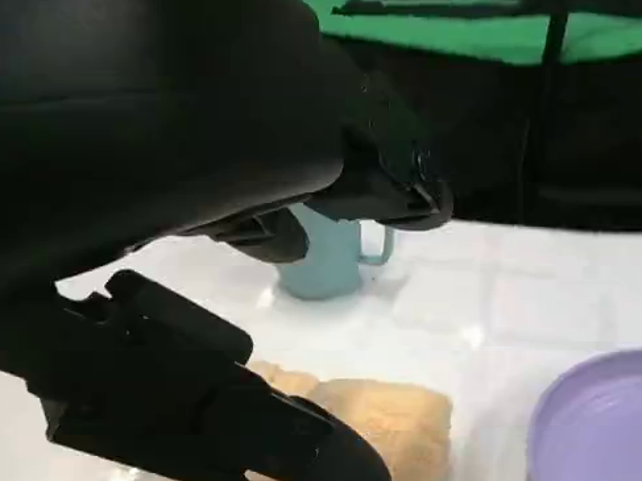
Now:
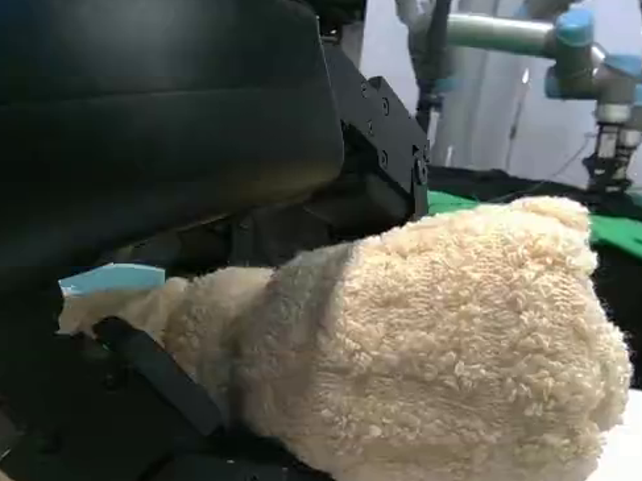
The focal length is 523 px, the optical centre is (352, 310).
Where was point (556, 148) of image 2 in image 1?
out of view
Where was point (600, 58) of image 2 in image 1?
out of view
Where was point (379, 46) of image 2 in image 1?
out of view
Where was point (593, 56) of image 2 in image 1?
out of view
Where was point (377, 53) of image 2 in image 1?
out of view
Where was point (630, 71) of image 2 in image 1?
out of view
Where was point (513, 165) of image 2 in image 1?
out of view
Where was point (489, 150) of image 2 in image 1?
out of view
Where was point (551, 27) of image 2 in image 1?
out of view
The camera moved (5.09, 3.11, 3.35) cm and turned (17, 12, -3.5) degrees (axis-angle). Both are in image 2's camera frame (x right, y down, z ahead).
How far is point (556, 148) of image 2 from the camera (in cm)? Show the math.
In image 1: out of view, so can't triangulate
Depth by eye: about 186.6 cm
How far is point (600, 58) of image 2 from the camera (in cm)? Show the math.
In image 1: out of view, so can't triangulate
Depth by eye: about 108.3 cm
